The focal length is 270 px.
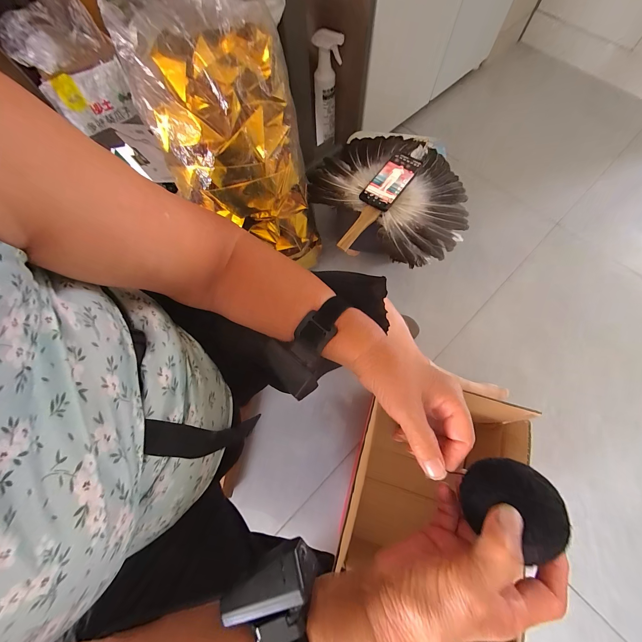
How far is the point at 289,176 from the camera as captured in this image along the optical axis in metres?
0.57

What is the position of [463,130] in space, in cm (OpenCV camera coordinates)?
(55.9, -74.9, 107.3)

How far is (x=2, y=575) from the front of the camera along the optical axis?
14.0cm

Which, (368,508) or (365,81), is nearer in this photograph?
(368,508)

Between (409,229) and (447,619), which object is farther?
(409,229)

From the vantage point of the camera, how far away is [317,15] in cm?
63.6

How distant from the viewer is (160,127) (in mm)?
474

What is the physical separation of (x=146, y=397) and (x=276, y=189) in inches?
18.24

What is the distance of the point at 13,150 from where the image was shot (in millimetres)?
145

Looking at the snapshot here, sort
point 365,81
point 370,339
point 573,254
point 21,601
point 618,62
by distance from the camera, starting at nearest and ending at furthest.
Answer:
point 21,601 → point 370,339 → point 365,81 → point 573,254 → point 618,62

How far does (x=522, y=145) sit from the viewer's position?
105.8 cm

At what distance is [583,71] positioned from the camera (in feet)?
3.39

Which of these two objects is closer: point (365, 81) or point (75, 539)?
point (75, 539)

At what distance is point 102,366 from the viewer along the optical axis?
20.7 cm

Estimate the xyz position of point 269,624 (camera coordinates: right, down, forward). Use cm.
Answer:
(-3.5, 20.6, 18.6)

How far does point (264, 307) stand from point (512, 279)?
2.559 ft

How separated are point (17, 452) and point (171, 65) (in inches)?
22.04

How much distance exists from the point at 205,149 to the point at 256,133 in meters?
0.09

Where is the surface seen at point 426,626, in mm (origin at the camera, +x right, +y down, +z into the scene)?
(66, 191, 170)

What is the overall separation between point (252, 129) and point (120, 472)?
524 mm

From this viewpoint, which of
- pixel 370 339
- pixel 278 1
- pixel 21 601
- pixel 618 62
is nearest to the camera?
pixel 21 601

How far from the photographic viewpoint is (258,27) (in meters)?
0.46

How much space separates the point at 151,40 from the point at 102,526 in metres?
0.61
